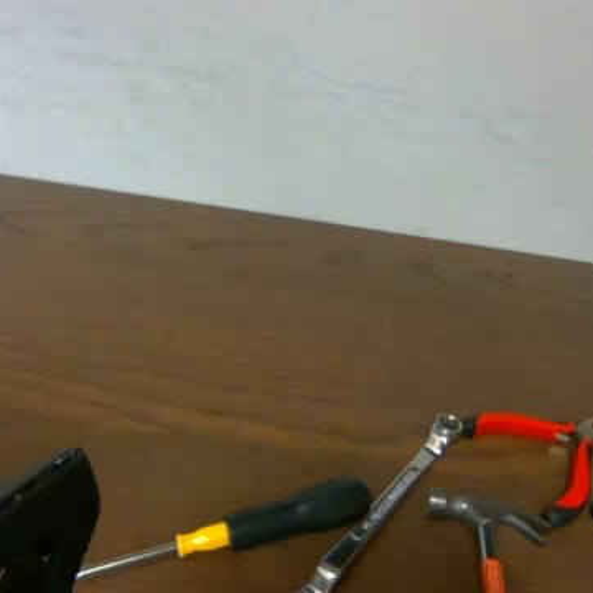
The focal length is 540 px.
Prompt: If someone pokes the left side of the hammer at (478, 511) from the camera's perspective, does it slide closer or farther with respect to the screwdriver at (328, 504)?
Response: Farther.

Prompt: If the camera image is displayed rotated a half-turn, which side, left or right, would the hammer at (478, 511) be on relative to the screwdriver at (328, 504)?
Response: Left.

